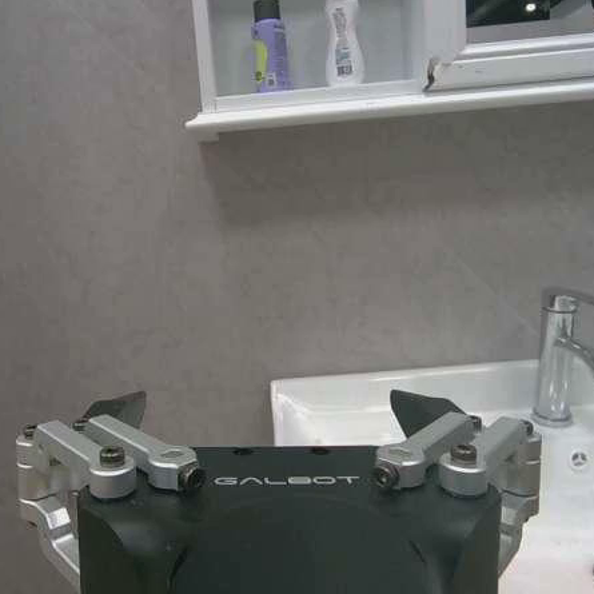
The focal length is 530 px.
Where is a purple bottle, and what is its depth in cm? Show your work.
Position in the image: (268, 30)
Opposite edges: (253, 46), (285, 43)
Apparent size = √((285 − 253)² + (46 − 43)²) = 32 px
Real size ≈ 4.1 cm
Distance from the camera = focal length × real size / apparent size = 530 × 4.1 / 32 = 67.9 cm
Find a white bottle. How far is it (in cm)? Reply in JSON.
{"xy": [345, 60], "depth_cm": 66.1}
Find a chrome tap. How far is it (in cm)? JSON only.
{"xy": [558, 346], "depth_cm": 69.9}
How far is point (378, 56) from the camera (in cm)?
73.2
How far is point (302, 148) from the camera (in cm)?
75.5
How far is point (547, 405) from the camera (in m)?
0.727
